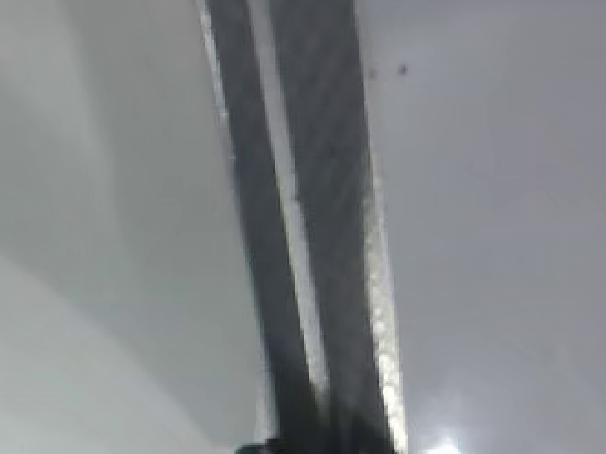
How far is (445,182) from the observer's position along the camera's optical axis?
0.129m

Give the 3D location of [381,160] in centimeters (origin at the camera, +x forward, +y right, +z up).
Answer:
(12.9, 1.1, 0.9)

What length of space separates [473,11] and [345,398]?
0.189 ft

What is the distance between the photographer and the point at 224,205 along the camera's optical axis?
0.131 m

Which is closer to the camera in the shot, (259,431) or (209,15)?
(209,15)

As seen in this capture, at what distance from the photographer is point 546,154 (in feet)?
0.414

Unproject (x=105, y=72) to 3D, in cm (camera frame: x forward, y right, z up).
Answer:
(12.0, -2.6, 2.0)

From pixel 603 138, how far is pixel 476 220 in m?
0.021

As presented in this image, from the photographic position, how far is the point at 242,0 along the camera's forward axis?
11.8cm

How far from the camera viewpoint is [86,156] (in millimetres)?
124

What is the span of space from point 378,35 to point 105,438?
76 mm

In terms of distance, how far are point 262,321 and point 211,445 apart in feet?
0.086

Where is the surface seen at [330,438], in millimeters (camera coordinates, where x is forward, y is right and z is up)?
(134, 4, -32)

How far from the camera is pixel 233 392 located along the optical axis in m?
0.142

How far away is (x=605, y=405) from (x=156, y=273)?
0.077m

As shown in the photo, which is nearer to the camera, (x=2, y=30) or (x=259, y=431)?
(x=2, y=30)

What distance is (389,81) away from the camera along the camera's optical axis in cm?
12.4

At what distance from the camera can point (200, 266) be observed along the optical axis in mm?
132

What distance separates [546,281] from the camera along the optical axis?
0.450 ft

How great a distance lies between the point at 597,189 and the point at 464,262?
0.022 m
